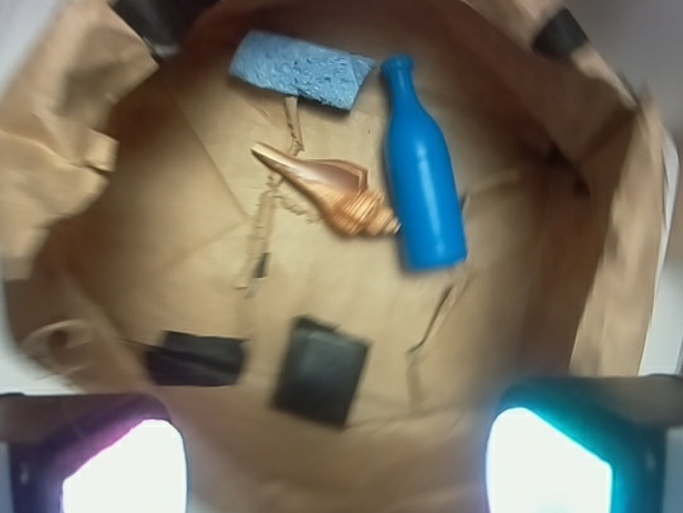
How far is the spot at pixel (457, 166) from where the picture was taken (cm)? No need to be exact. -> From the lens, the spot at pixel (457, 166) is about 24 cm away.
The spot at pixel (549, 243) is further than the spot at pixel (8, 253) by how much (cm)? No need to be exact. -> In this image, the spot at pixel (549, 243) is behind the spot at pixel (8, 253) by roughly 13 cm.
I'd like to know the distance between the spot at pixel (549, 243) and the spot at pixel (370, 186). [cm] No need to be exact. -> In the real scene, the spot at pixel (549, 243) and the spot at pixel (370, 186) are separated by 11 cm, point to point.
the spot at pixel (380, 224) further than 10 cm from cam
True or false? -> true
